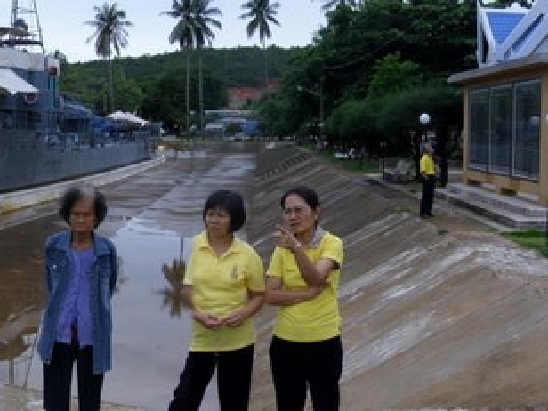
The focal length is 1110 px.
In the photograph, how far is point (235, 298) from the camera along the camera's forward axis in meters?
4.48

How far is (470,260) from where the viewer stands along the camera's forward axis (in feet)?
39.1

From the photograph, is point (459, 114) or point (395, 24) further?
point (395, 24)

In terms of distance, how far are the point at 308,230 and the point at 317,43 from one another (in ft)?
165

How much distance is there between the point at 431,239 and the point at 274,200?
1686 centimetres

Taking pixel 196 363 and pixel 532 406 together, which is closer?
pixel 196 363

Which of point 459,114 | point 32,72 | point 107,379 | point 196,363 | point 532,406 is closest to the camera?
point 196,363

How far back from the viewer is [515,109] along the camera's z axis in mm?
17547

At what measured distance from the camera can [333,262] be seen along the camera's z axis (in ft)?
14.9

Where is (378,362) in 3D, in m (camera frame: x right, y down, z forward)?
(0.88, 1.33, 9.43)

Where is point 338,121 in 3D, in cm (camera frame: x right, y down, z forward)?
(225, -292, 3884)

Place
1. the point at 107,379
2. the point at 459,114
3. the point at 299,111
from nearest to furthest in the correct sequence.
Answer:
the point at 107,379 < the point at 459,114 < the point at 299,111

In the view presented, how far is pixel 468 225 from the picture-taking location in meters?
16.0

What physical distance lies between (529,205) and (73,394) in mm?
10114

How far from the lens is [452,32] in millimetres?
44144

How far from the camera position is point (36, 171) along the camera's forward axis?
32199 millimetres

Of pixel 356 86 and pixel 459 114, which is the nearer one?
pixel 459 114

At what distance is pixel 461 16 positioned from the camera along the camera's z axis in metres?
44.1

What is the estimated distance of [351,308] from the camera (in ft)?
41.7

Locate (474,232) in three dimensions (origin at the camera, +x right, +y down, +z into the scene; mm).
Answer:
(2635, 352, 14778)

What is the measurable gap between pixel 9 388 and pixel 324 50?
4403 centimetres

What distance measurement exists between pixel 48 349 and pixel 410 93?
26.3 metres

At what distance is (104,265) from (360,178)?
2707 centimetres
